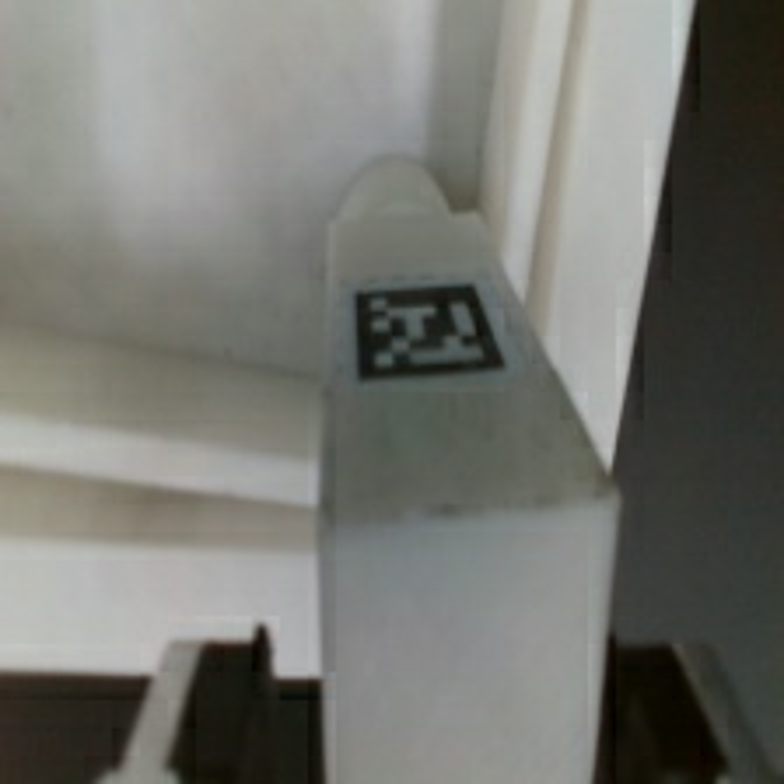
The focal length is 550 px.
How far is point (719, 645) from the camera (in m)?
0.185
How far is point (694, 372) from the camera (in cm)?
16.0
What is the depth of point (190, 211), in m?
0.131
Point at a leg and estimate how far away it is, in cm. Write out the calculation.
Position in the image: (456, 491)
Opposite edges: (323, 472), (603, 472)
Span in the image = 603 − 323 = 280 px
Physical span ≈ 2.9 cm
Depth = focal length × physical span / span in the image = 550 × 2.9 / 280 = 5.7 cm
